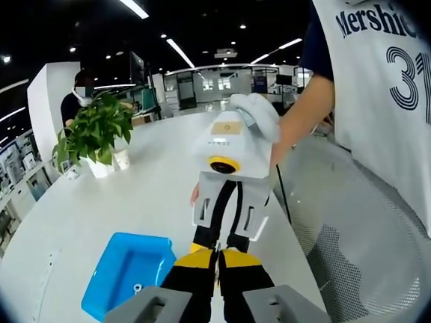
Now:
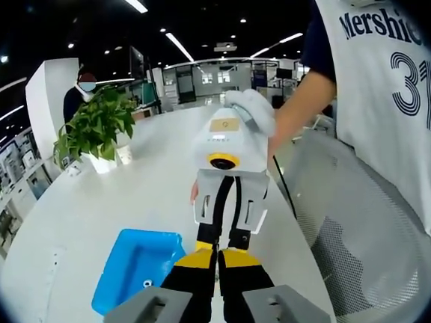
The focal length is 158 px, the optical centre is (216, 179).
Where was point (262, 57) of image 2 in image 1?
[262, 63]
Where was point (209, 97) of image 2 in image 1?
[210, 104]
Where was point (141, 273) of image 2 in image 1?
[131, 276]
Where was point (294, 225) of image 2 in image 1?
[291, 234]
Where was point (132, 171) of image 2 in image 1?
[129, 176]
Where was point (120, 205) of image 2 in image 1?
[116, 210]
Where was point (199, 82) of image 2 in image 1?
[200, 88]
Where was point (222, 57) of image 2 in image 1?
[223, 64]
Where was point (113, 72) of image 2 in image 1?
[114, 77]
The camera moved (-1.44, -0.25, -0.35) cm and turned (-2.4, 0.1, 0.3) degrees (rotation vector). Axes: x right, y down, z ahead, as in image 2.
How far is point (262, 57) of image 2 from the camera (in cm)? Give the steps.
Match in image 1: (262, 63)
Lens distortion: too large to triangulate
Estimated depth ≈ 438.6 cm
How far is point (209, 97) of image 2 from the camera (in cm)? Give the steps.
Match in image 1: (210, 104)
Lens distortion: too large to triangulate
Estimated depth ≈ 527.3 cm
